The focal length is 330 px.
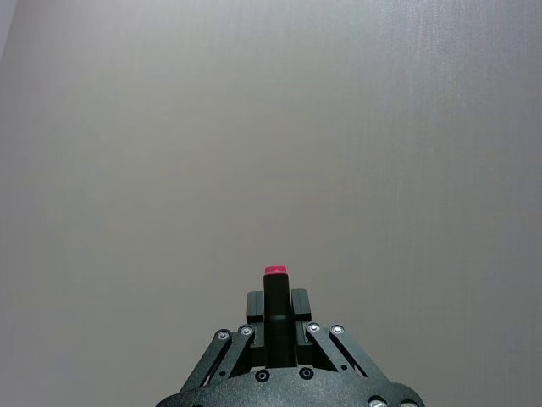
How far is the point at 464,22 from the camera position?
0.750 feet

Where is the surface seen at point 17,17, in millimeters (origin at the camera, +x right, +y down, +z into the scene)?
(-449, -333, 592)

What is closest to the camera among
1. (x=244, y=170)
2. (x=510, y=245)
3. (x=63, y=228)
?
(x=510, y=245)

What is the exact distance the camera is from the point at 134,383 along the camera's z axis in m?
0.319

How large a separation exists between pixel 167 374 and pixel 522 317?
279 millimetres

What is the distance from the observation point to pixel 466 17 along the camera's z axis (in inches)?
9.00

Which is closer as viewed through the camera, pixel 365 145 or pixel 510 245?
pixel 510 245

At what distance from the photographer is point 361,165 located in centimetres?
24.9

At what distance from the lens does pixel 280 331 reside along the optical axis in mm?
138

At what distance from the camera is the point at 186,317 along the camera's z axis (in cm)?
30.5

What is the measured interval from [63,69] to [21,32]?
189mm

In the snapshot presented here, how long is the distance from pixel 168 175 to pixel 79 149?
17.5cm

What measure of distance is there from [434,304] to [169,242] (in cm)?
23.9

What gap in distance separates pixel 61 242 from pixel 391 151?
15.82 inches

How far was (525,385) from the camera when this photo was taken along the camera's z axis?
0.596 feet

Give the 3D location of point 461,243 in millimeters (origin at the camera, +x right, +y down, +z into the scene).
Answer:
(121, 25, 209)

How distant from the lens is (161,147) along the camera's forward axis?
0.362 metres

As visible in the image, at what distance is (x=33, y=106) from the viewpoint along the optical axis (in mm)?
517

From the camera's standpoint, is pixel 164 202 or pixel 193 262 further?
pixel 164 202

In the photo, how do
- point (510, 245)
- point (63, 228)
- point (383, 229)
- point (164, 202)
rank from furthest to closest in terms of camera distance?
point (63, 228) > point (164, 202) > point (383, 229) > point (510, 245)

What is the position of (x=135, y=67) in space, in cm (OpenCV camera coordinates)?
(-16.3, -16.8, 40.8)

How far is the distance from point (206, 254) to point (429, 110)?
0.217 meters
